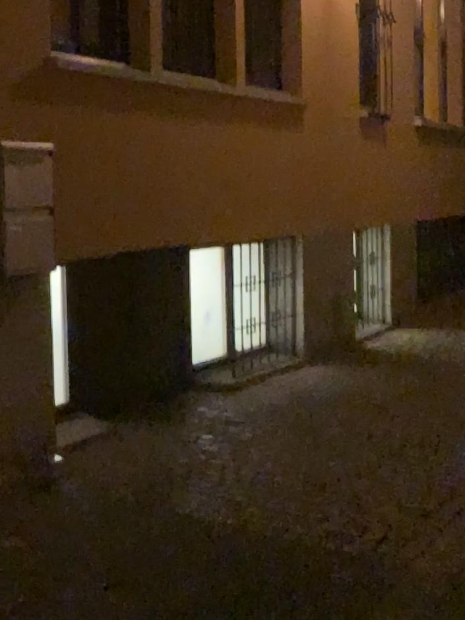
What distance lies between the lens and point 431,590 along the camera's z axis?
395 centimetres

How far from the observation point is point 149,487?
16.2ft

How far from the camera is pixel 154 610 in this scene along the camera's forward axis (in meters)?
3.72

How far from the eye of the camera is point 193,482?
5.04 meters
